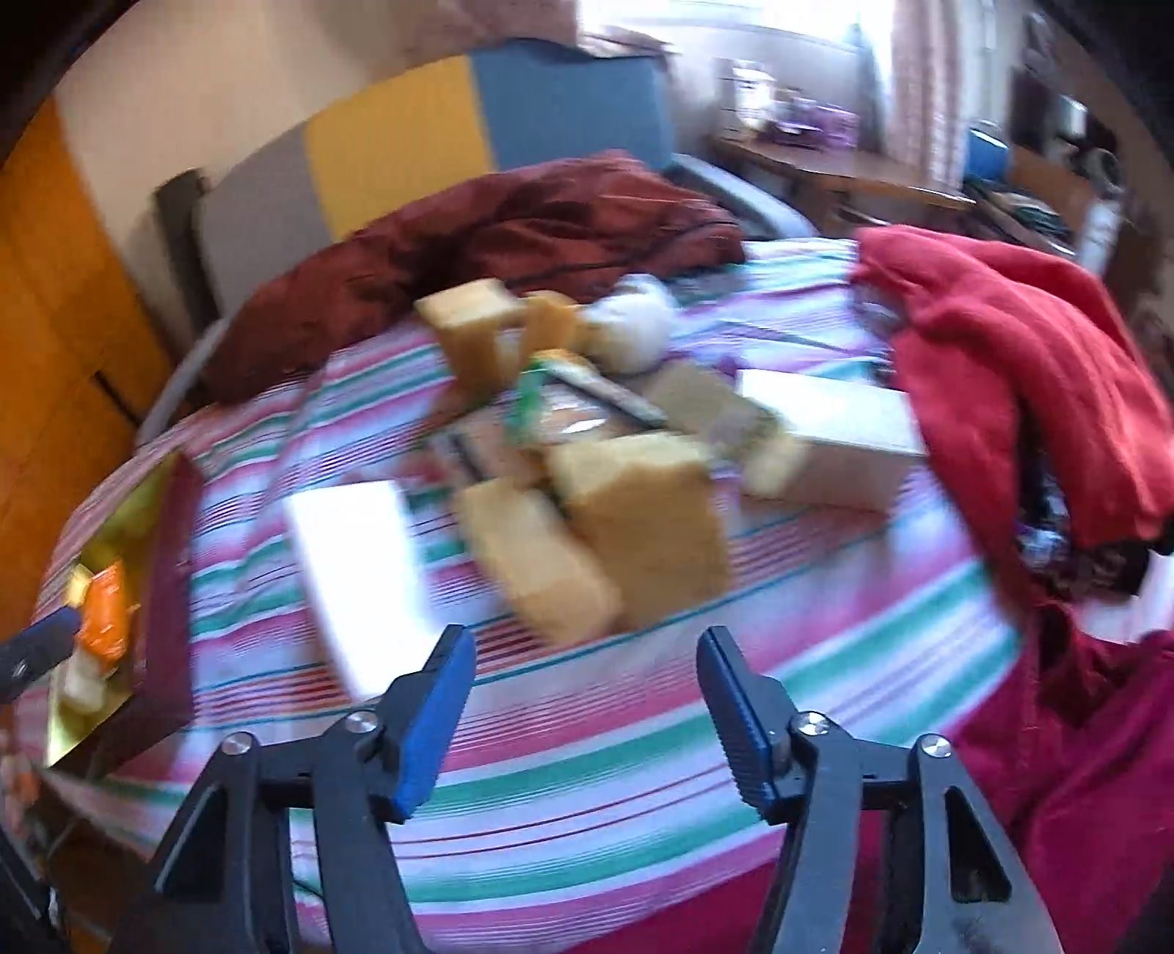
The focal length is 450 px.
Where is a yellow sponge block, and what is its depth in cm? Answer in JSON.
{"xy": [637, 494], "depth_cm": 17.1}
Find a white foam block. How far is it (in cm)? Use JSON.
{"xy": [360, 568], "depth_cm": 18.2}
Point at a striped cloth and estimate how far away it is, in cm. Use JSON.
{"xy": [585, 803], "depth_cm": 16.3}
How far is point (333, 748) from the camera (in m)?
0.063
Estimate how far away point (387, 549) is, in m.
0.194
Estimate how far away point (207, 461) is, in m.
0.363
